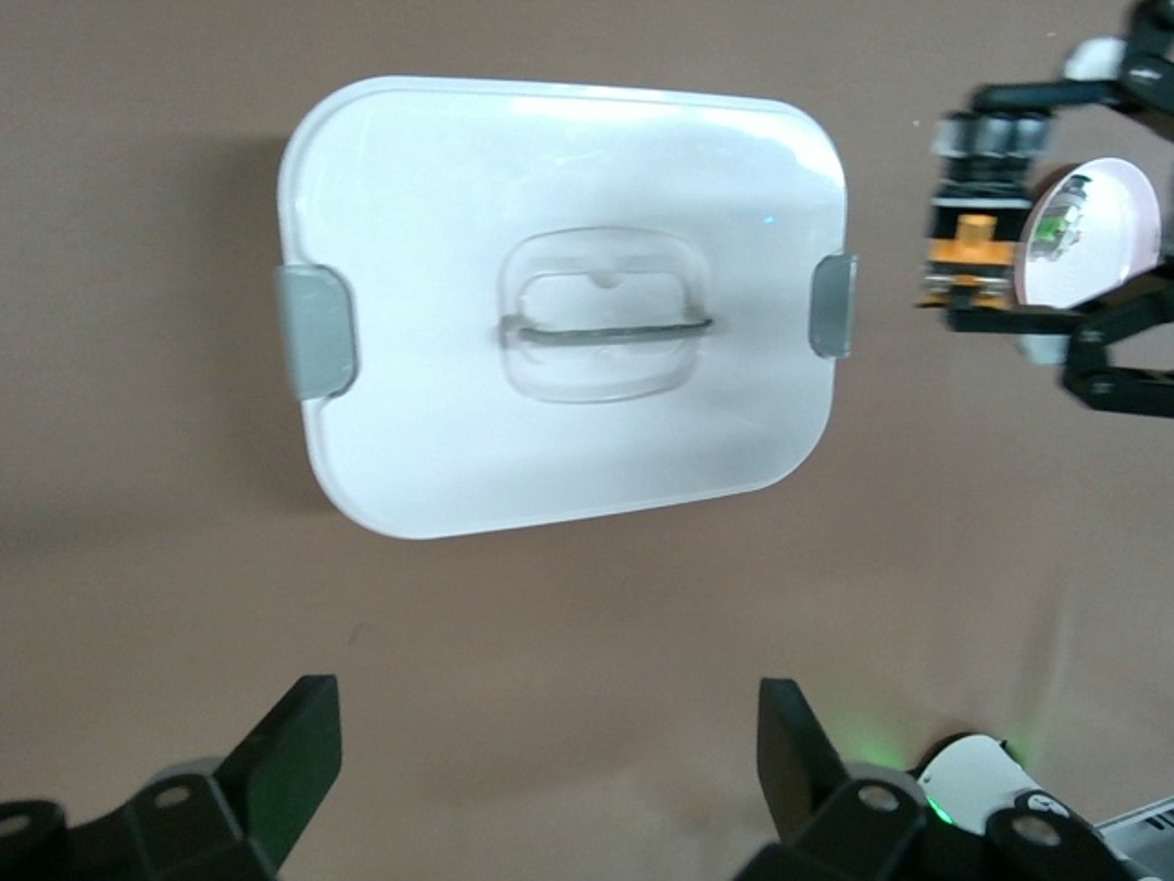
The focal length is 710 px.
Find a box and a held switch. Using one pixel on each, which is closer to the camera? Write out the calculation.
Box: at (553, 184), depth: about 37.3 cm
Held switch: at (971, 241), depth: about 28.1 cm
Compare the depths: 28.1 < 37.3
Closer: held switch
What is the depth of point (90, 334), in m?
0.445
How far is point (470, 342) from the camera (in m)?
0.379
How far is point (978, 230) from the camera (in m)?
0.277
